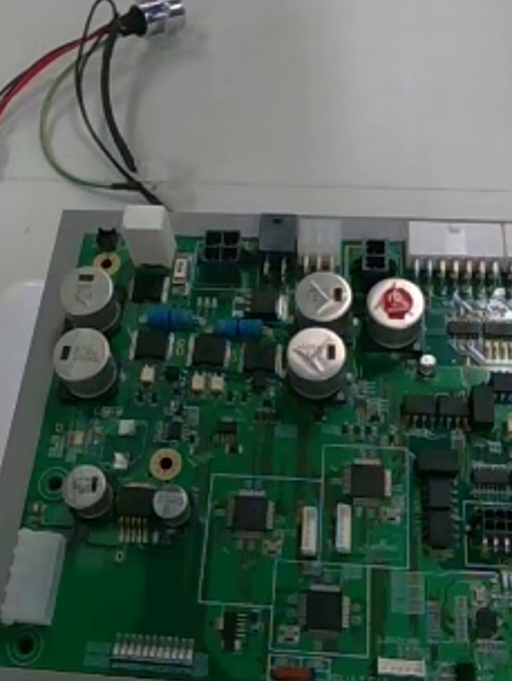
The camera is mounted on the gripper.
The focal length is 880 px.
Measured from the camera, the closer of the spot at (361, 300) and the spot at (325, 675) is the spot at (325, 675).
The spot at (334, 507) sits 26.4 cm from the camera.
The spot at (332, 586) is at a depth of 25.5 cm.
